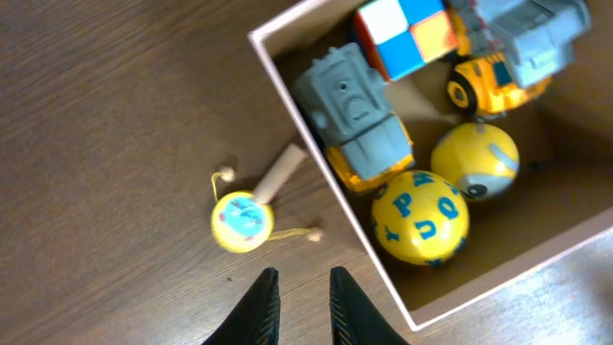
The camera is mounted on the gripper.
Operator: Suppose a haze effect is added that grows stronger toward the bottom of the picture; which of the toy vehicle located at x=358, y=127 or the cube located at x=403, y=32 looks hazier?
a) the toy vehicle
b) the cube
Robot: a
Operator: Which of the yellow ball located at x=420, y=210 or the toy vehicle has the larger y coordinate if y increases downward in the image?
a) the yellow ball
b) the toy vehicle
Robot: a
Operator: Would turning the camera right swing it away from or toward the yellow ball?
a) toward
b) away from
Robot: a
Operator: If the goal is to get the yellow ball nearer the photo's vertical midline, should I tap its left or right side?
a) right
b) left
Robot: a
